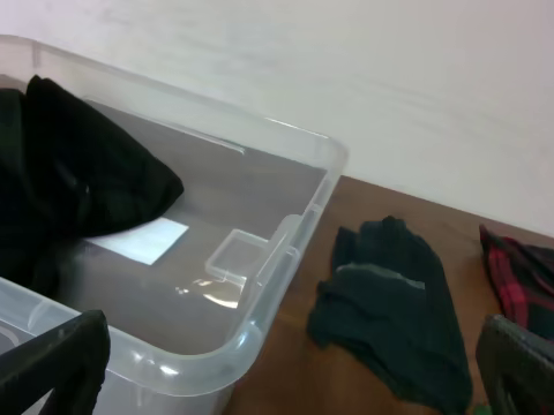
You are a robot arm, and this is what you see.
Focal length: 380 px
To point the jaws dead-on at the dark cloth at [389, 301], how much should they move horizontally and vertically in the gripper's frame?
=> right 8.3 centimetres; down 13.9 centimetres
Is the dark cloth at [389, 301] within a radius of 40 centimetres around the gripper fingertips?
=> yes
